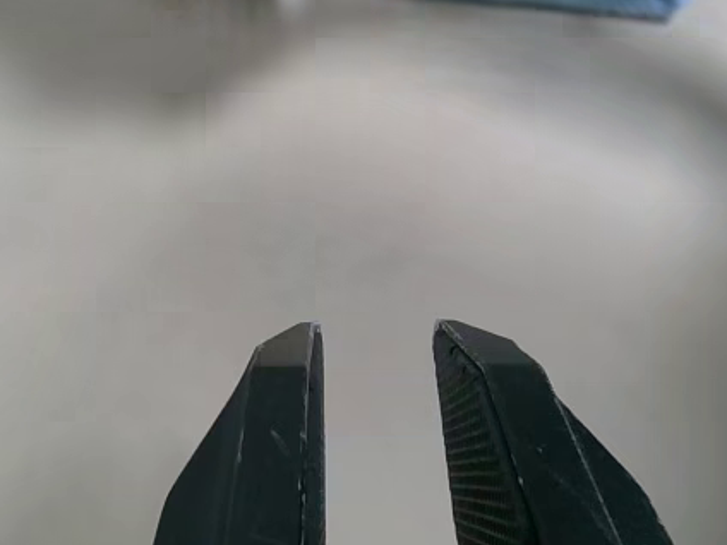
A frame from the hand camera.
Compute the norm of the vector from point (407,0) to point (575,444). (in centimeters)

34.3 cm.

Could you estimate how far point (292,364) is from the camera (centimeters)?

7.9 cm.

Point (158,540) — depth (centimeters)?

6.0 cm.

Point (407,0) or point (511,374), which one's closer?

Point (511,374).

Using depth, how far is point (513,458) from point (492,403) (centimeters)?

0.8 cm.

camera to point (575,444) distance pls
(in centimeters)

6.9 cm.

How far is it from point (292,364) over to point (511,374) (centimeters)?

2.5 cm.

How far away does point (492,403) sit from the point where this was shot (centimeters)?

7.3 cm.

